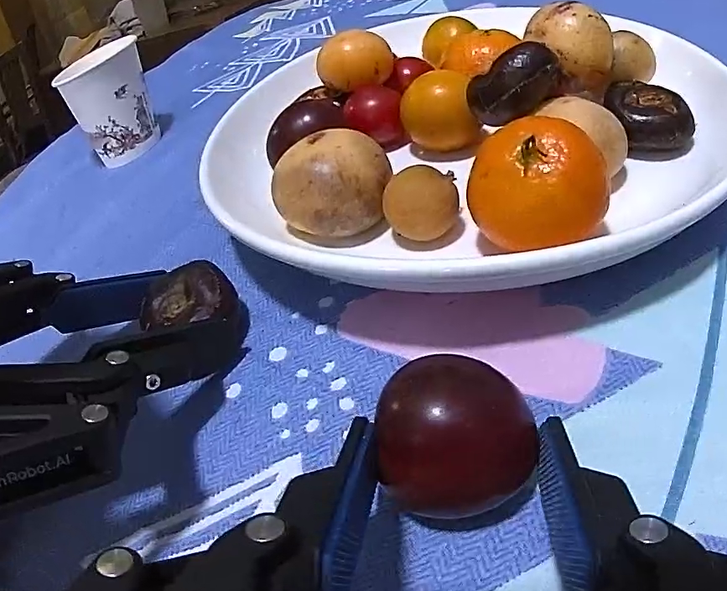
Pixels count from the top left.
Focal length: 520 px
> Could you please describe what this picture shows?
Two black and blue grippers hold small dark round items over a table with a patterned blue cloth, near a white plate of assorted fruit and a paper cup.
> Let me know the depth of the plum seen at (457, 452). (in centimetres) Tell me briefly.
Somewhere near 10.7 cm.
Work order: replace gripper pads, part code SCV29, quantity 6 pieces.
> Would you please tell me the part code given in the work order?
SCV29
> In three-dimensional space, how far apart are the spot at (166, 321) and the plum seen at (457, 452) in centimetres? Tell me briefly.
Roughly 11.9 cm.
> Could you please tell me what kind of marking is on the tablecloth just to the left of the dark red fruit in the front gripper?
White dots
